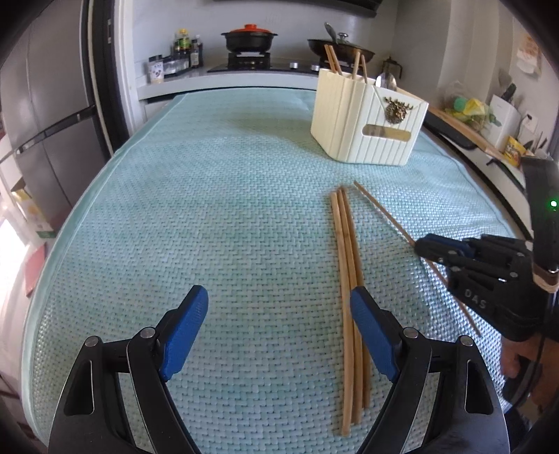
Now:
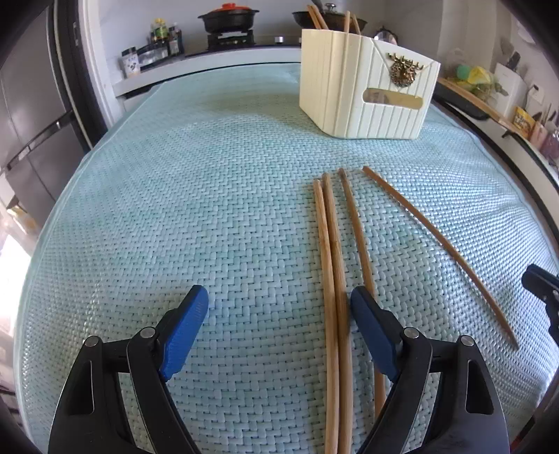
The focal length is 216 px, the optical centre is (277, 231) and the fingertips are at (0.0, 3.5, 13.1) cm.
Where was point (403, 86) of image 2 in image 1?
[395, 123]
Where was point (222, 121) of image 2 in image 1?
[248, 139]
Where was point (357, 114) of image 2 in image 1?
[357, 144]
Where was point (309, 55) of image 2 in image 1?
[323, 92]
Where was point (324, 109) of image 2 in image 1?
[331, 138]
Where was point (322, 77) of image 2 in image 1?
[332, 113]
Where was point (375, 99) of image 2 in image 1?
[372, 132]
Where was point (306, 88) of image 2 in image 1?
[318, 120]
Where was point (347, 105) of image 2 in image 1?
[350, 136]
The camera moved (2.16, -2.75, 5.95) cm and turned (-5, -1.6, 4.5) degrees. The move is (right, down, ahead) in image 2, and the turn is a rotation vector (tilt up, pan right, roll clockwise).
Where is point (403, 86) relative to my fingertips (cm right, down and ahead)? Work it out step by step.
Match in image 1: (395, 123)
Lens distortion: too large to triangulate
Depth by eye ≈ 17.0 cm
Right of the camera ≈ 14.1 cm
Down from the camera ≈ -16.3 cm
From the fingertips = (right, down, depth) - fingertips = (14.1, -16.3, 17.0) - (0.0, 3.5, 13.1) = (14.1, -19.8, 3.9) cm
Between the fingers? no
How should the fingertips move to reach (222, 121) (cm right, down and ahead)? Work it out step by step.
Match in image 1: (248, 139)
Lens distortion: too large to triangulate
Depth by eye ≈ 25.5 cm
Right of the camera ≈ -7.3 cm
Down from the camera ≈ -14.7 cm
From the fingertips = (right, down, depth) - fingertips = (-7.3, -14.7, 25.5) - (0.0, 3.5, 13.1) = (-7.3, -18.2, 12.4) cm
Between the fingers? no
